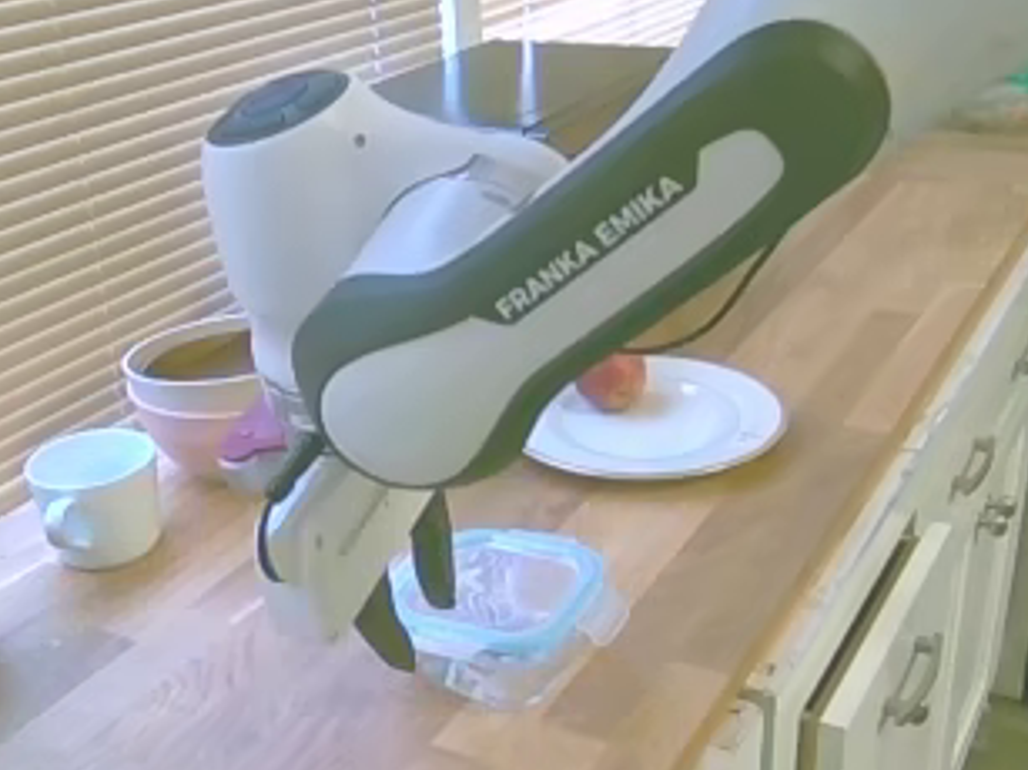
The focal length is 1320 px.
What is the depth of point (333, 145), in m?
0.559
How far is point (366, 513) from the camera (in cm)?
67.9
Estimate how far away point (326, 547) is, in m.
0.643
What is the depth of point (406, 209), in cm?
55.6
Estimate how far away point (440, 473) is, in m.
0.516
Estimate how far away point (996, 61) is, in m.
0.420
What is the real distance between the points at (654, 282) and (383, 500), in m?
0.275
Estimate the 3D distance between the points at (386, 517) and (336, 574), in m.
0.053
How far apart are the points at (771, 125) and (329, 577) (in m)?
0.333
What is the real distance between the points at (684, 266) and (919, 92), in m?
0.091
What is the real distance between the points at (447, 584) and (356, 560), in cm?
13.4
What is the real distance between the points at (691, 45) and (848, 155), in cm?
6.3
